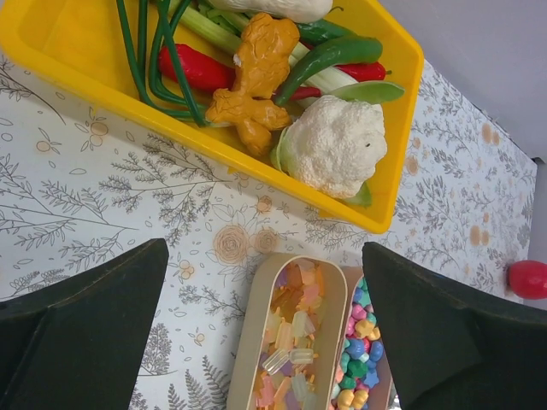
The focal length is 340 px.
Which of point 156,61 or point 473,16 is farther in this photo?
point 473,16

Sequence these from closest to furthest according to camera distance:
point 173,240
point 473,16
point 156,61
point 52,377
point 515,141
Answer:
point 52,377 → point 156,61 → point 173,240 → point 473,16 → point 515,141

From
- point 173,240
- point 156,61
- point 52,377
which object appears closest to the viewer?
point 52,377

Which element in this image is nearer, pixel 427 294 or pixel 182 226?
pixel 427 294

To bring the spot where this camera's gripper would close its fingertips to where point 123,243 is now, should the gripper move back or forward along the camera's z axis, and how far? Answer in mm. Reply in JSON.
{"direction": "forward", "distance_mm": 132}

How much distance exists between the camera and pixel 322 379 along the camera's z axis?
1.163ft

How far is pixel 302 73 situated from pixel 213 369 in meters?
0.301

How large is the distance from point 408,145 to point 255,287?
33.3 centimetres

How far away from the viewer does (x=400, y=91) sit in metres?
0.316

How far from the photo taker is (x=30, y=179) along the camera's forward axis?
9.73 inches

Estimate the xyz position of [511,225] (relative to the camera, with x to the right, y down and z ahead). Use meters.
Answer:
(0.512, 0.035, 0.693)

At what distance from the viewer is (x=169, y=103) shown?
0.296 meters

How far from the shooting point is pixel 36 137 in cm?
25.0

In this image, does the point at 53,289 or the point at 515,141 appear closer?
the point at 53,289

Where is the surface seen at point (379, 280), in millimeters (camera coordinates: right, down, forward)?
(43, 28, 127)

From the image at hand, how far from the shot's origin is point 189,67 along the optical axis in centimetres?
28.0

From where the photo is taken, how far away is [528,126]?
0.662 meters

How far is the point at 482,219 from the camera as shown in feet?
2.052

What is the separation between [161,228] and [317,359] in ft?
0.722

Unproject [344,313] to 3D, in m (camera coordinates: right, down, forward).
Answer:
(0.084, 0.114, 0.362)

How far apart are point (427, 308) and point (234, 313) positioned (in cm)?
27.1

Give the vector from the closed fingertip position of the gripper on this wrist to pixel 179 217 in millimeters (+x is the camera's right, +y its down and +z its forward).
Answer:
(-79, -10, 159)

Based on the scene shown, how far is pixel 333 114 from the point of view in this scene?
1.028 ft

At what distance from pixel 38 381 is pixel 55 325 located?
0.011 meters

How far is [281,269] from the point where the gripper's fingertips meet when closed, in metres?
0.171

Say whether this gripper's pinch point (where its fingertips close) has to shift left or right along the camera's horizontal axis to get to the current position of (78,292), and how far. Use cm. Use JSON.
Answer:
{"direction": "left", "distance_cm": 4.7}

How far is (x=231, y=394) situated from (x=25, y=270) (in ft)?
0.683
